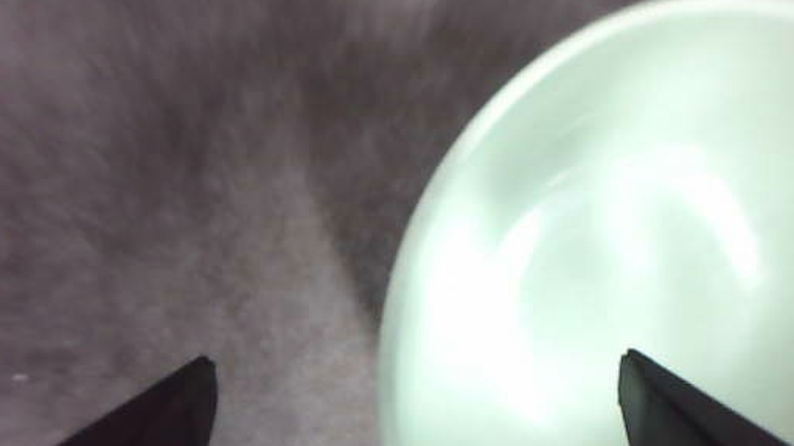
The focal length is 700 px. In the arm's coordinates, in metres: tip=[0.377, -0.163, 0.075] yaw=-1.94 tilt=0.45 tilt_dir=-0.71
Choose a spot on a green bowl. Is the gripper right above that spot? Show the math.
Green bowl: at (679, 191)
Where the gripper would land: (420, 368)
Error right in the picture ~ 0.069 m
Error up in the picture ~ 0.035 m
Picture right, in the arm's axes = (cos(yaw), sin(yaw)) = (cos(-1.94), sin(-1.94)) = (-0.361, -0.933)
Picture up, in the arm's axes = (-sin(yaw), cos(yaw)) = (0.933, -0.361)
Move = error right * picture right + error up * picture up = 0.069 * (-0.361, -0.933) + 0.035 * (0.933, -0.361) = (0.008, -0.077) m
Target = tip + move = (0.377, -0.163) + (0.008, -0.077) = (0.385, -0.240) m
Length of the move = sqrt(0.008**2 + (-0.077)**2) = 0.077 m
Lined up (within 0.02 m)? 0.077 >= 0.02, so no
